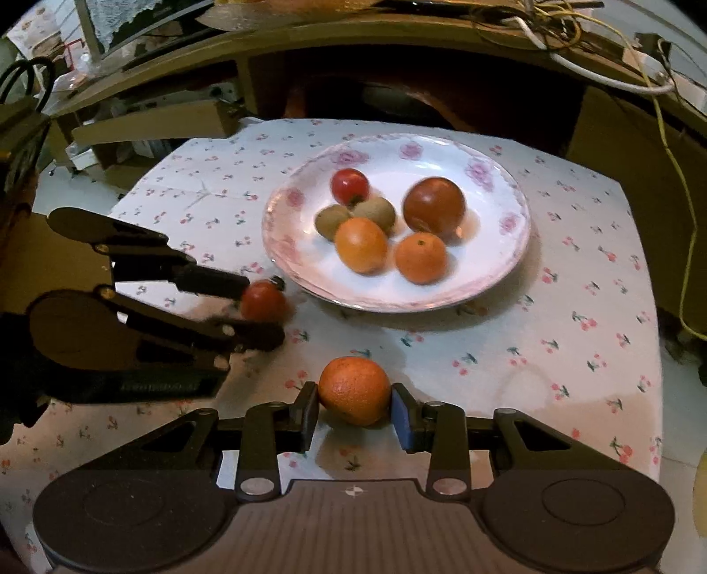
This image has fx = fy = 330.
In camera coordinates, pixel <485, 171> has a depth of 8.8 inches.
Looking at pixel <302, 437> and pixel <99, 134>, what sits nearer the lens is pixel <302, 437>.
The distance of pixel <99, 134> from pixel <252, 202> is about 24.8 inches.
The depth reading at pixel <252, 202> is 11.0 inches.
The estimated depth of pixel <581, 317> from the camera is 7.0 inches.
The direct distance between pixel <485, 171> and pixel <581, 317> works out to 5.2 inches.
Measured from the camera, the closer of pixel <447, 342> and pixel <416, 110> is pixel <447, 342>.
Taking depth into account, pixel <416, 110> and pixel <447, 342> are 12.8 inches apart.
